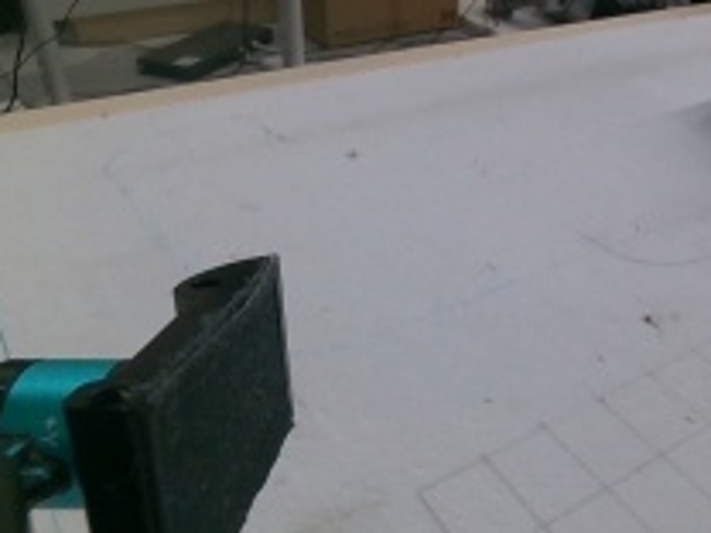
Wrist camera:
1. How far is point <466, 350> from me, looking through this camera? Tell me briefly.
It's 8.6 in away.
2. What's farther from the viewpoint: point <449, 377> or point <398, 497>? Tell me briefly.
That would be point <449, 377>.
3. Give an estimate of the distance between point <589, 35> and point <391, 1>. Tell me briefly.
~80.9 in
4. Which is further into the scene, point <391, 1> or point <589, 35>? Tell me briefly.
It would be point <391, 1>.
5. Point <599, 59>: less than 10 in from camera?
no
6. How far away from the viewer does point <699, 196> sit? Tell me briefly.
11.6 in.
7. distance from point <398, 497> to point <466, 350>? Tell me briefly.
Close to 2.2 in.
